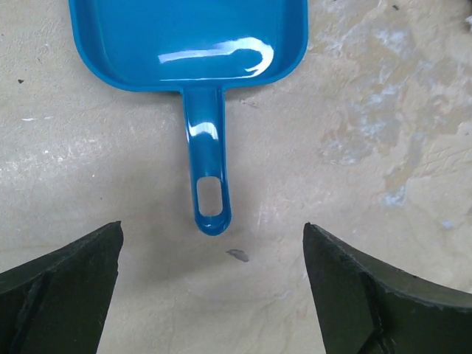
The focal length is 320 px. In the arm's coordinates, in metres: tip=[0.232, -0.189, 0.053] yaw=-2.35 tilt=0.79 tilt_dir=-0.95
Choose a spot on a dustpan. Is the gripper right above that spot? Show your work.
Dustpan: pixel (197, 48)
Where the gripper would land: (204, 218)
Error right in the image ≈ -0.004 m
Error up in the image ≈ 0.095 m
Image right, in the arm's axes = (cos(yaw), sin(yaw)) = (cos(-2.35), sin(-2.35)) = (-0.703, -0.711)
Image up, in the arm's axes = (-sin(yaw), cos(yaw)) = (0.711, -0.703)
Move = error right · image right + error up · image up = -0.004 · (-0.703, -0.711) + 0.095 · (0.711, -0.703) = (0.070, -0.064) m
New position = tip + move = (0.232, -0.189) + (0.070, -0.064) = (0.302, -0.253) m
Distance to move = √(0.070² + (-0.064)²) = 0.095 m
Lined up (within 0.02 m)? 0.095 ≥ 0.02, so no
